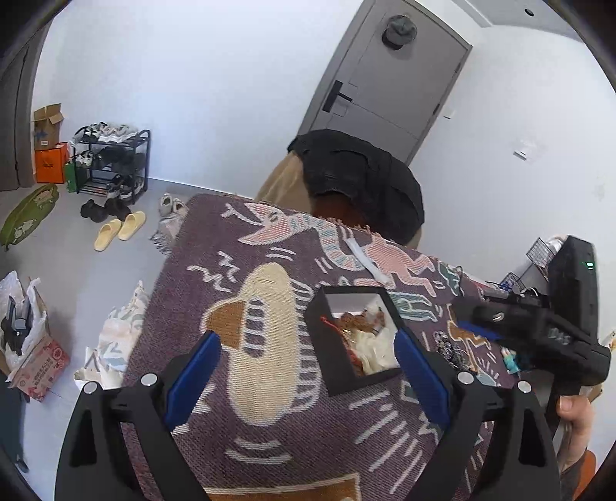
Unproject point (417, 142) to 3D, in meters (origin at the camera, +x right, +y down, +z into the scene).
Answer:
(0.850, -0.947, 1.523)

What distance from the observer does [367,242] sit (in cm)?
49.0

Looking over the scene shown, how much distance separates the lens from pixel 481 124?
38.51 inches

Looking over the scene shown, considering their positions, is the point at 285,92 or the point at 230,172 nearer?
the point at 285,92

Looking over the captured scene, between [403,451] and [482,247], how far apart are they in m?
1.154

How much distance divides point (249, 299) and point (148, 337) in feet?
0.450

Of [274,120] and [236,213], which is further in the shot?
[274,120]

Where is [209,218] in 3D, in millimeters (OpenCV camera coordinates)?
(-163, -75, 362)

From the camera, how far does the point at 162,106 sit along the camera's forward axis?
43.43 inches

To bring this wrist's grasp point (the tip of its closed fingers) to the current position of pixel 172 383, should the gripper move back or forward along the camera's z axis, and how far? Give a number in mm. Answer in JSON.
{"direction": "back", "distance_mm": 62}

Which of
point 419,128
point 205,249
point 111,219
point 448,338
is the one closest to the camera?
point 205,249

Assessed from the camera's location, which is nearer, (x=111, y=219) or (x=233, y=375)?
(x=233, y=375)

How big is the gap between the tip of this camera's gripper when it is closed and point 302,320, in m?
0.176

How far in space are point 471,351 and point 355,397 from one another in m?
0.321

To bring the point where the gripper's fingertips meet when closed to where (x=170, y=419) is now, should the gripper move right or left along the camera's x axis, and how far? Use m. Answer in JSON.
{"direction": "left", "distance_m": 0.046}

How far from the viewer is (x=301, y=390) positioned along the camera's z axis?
230 millimetres

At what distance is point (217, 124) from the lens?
130.4 cm

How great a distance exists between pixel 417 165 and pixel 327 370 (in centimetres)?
177.5

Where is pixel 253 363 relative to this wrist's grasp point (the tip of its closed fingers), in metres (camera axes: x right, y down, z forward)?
(-0.059, 0.072, 0.102)

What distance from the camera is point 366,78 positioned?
117.3 cm

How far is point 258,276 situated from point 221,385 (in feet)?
0.538

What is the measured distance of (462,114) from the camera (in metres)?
1.114

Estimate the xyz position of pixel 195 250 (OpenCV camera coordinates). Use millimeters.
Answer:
(-159, -19, 308)

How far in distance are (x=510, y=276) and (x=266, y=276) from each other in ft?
3.080

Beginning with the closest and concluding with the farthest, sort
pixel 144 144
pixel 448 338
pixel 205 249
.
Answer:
pixel 205 249 → pixel 448 338 → pixel 144 144

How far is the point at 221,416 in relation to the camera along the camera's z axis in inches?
6.97

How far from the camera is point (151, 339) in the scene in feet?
0.614
